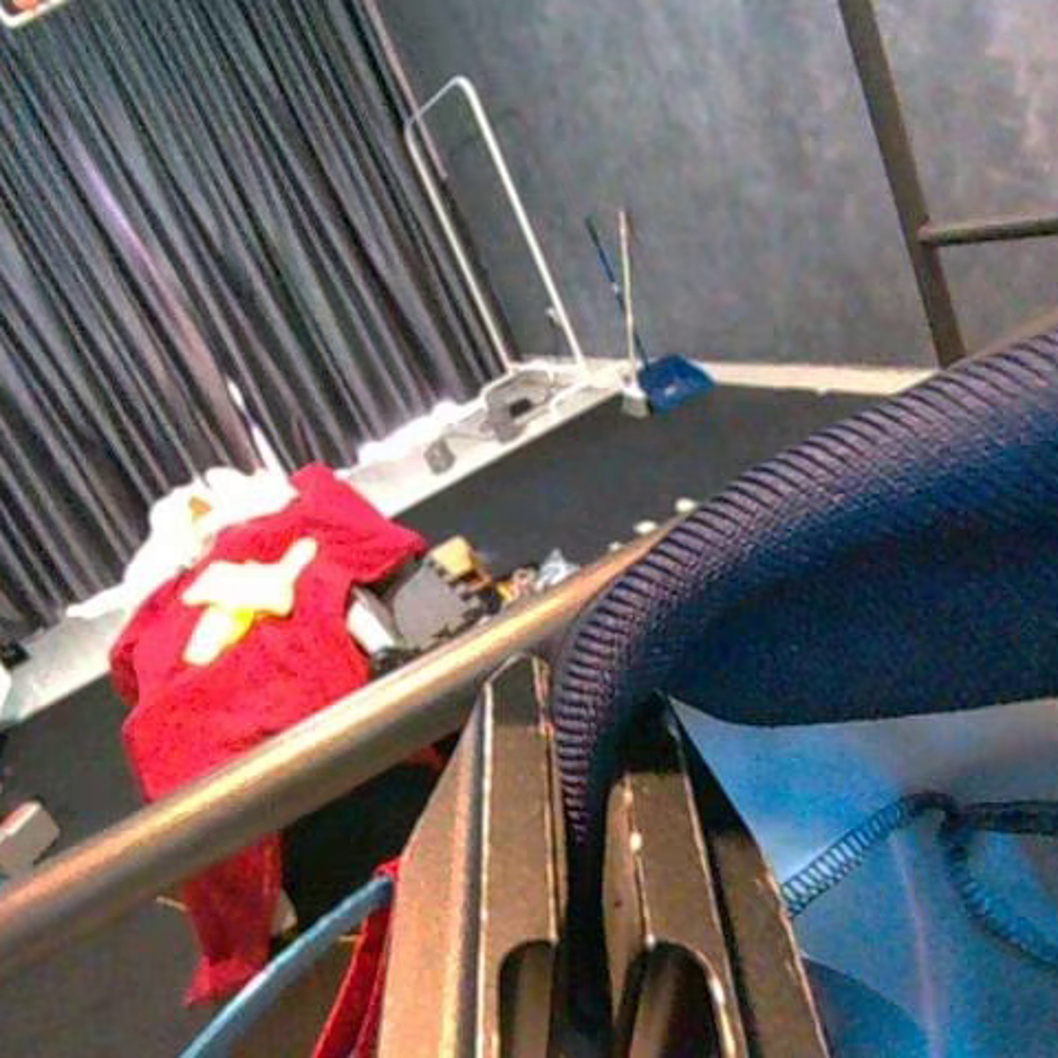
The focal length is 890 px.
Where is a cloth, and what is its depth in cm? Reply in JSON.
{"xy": [199, 715], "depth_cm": 113.6}
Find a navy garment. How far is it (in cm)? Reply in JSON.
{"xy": [979, 541], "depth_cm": 6.9}
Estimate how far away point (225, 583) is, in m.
1.340
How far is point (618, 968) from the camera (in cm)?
6.8
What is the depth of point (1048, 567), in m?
0.070
